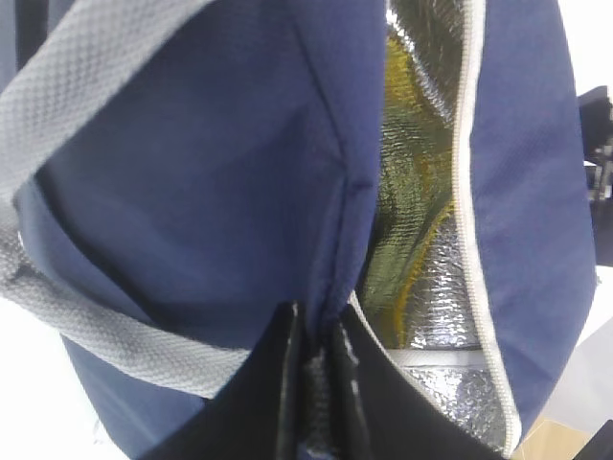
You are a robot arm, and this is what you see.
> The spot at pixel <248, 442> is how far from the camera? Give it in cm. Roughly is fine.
Roughly 6 cm
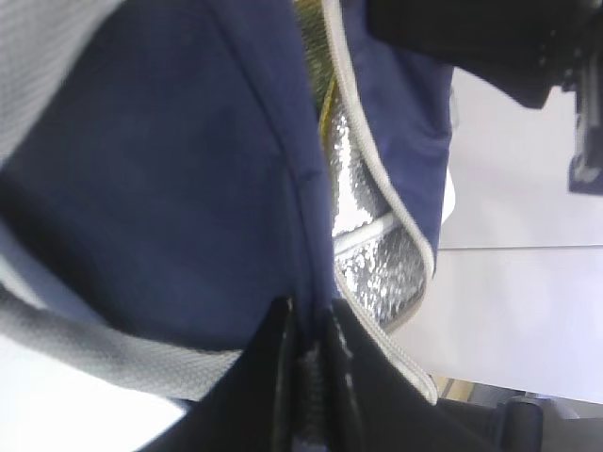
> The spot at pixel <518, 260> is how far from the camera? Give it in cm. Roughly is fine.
Roughly 75 cm
